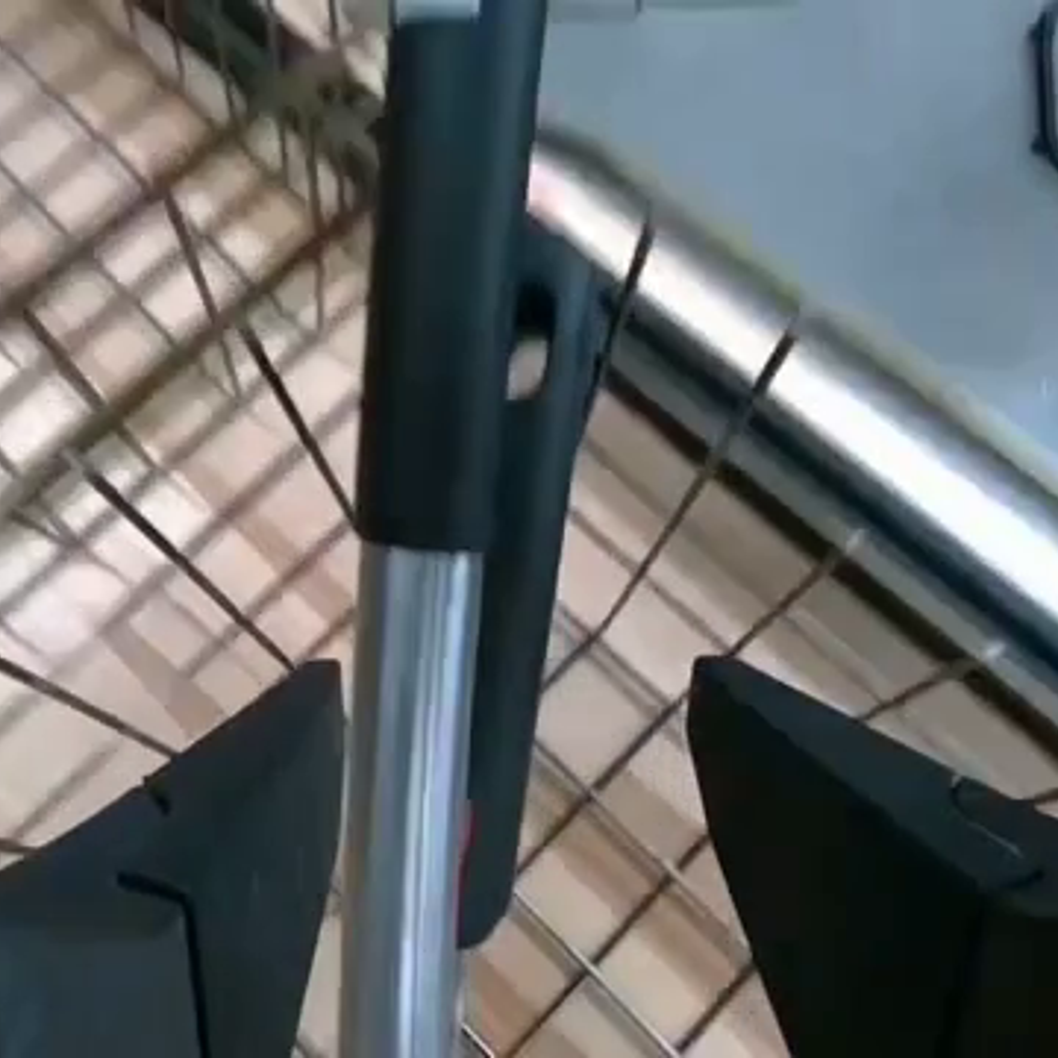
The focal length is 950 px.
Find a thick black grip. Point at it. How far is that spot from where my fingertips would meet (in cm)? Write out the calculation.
Where the fingertips would meet: pixel (532, 692), depth ≈ 10.9 cm
Thick black grip: pixel (556, 304), depth ≈ 13.3 cm
Ahead = object depth - fingertip depth = 13.3 - 10.9 = 2.4 cm
Right of the fingertips ≈ 0.6 cm
Down from the fingertips ≈ -5.0 cm
Total distance = √(ahead² + right² + down²) = √(2.4² + 0.6² + (-5.0)²) = 5.6 cm
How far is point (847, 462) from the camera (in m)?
0.227
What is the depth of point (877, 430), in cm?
22.9
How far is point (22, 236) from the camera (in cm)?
28.4
